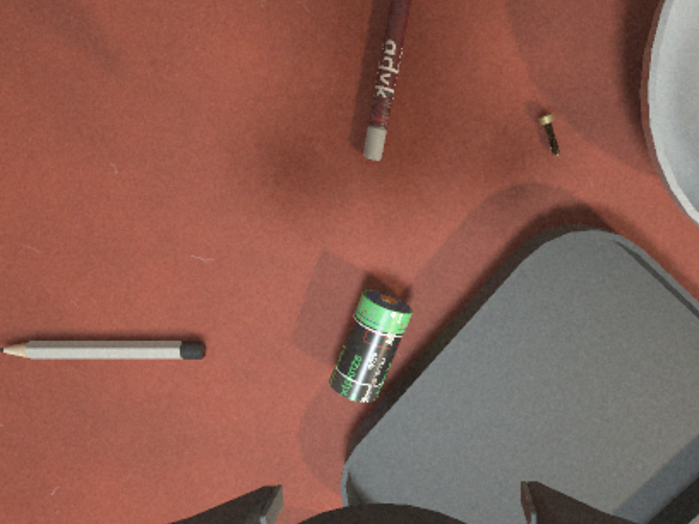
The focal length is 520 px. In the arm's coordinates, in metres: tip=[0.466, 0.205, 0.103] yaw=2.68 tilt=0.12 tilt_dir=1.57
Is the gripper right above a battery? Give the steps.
Battery: pixel (370, 346)
Going straight down, the gripper lands at: (401, 335)
Offset right in the picture ~ -0.014 m
Offset up in the picture ~ 0.004 m
Picture right, in the arm's axes = (cos(yaw), sin(yaw)) = (cos(2.68), sin(2.68)) = (-0.895, 0.445)
Picture up, in the arm's axes = (-sin(yaw), cos(yaw)) = (-0.445, -0.895)
Move = offset right * picture right + offset up * picture up = -0.014 * (-0.895, 0.445) + 0.004 * (-0.445, -0.895) = (0.011, -0.010) m
Target = tip + move = (0.466, 0.205) + (0.011, -0.010) = (0.477, 0.195) m
Length of the move = sqrt(0.011**2 + (-0.010)**2) = 0.015 m
Lined up (within 0.02 m)? 0.015 < 0.02, so yes
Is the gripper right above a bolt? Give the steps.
Bolt: pixel (550, 134)
Going straight down, the gripper lands at: (401, 335)
Offset right in the picture ~ 0.072 m
Offset up in the picture ~ 0.097 m
Picture right, in the arm's axes = (cos(yaw), sin(yaw)) = (cos(2.68), sin(2.68)) = (-0.895, 0.445)
Picture up, in the arm's axes = (-sin(yaw), cos(yaw)) = (-0.445, -0.895)
Move = offset right * picture right + offset up * picture up = 0.072 * (-0.895, 0.445) + 0.097 * (-0.445, -0.895) = (-0.108, -0.055) m
Target = tip + move = (0.466, 0.205) + (-0.108, -0.055) = (0.358, 0.150) m
Length of the move = sqrt((-0.108)**2 + (-0.055)**2) = 0.121 m
Lined up (within 0.02 m)? 0.121 >= 0.02, so no
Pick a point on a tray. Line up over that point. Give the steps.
Tray: pixel (571, 399)
Going straight down, the gripper lands at: (401, 335)
Offset right in the picture ~ 0.091 m
Offset up in the picture ~ -0.041 m
Picture right, in the arm's axes = (cos(yaw), sin(yaw)) = (cos(2.68), sin(2.68)) = (-0.895, 0.445)
Picture up, in the arm's axes = (-sin(yaw), cos(yaw)) = (-0.445, -0.895)
Move = offset right * picture right + offset up * picture up = 0.091 * (-0.895, 0.445) + (-0.041) * (-0.445, -0.895) = (-0.063, 0.077) m
Target = tip + move = (0.466, 0.205) + (-0.063, 0.077) = (0.403, 0.282) m
Length of the move = sqrt((-0.063)**2 + 0.077**2) = 0.099 m
Lined up before the move (within 0.02 m)? 0.099 >= 0.02, so no
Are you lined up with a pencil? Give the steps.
Pencil: pixel (108, 350)
Going straight down, the gripper lands at: (401, 335)
Offset right in the picture ~ -0.146 m
Offset up in the picture ~ 0.001 m
Picture right, in the arm's axes = (cos(yaw), sin(yaw)) = (cos(2.68), sin(2.68)) = (-0.895, 0.445)
Picture up, in the arm's axes = (-sin(yaw), cos(yaw)) = (-0.445, -0.895)
Move = offset right * picture right + offset up * picture up = -0.146 * (-0.895, 0.445) + 0.001 * (-0.445, -0.895) = (0.130, -0.066) m
Target = tip + move = (0.466, 0.205) + (0.130, -0.066) = (0.596, 0.139) m
Length of the move = sqrt(0.130**2 + (-0.066)**2) = 0.146 m
Lined up (within 0.02 m)? 0.146 >= 0.02, so no
